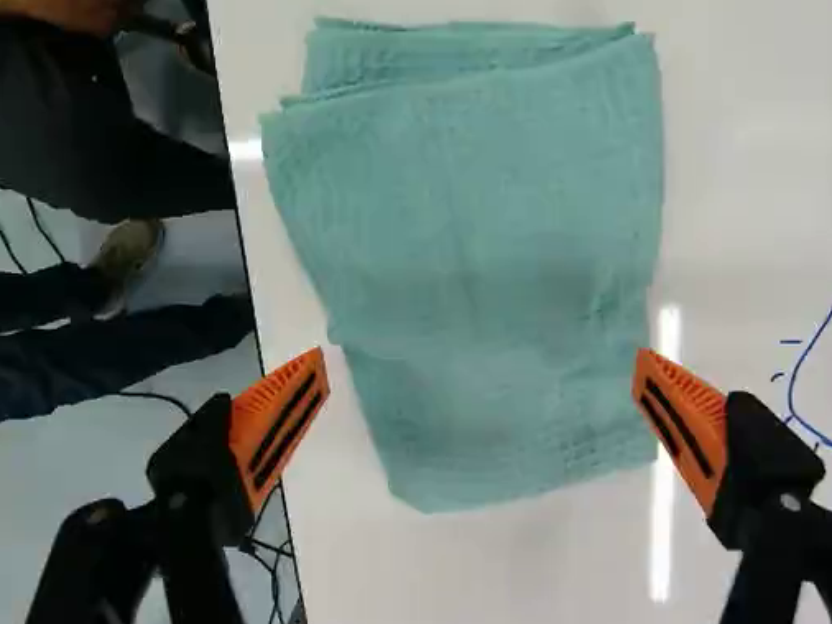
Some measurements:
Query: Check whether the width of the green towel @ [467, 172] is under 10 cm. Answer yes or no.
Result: no
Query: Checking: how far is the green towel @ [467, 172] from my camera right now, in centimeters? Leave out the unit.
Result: 18.7
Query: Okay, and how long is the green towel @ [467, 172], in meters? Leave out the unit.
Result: 0.250
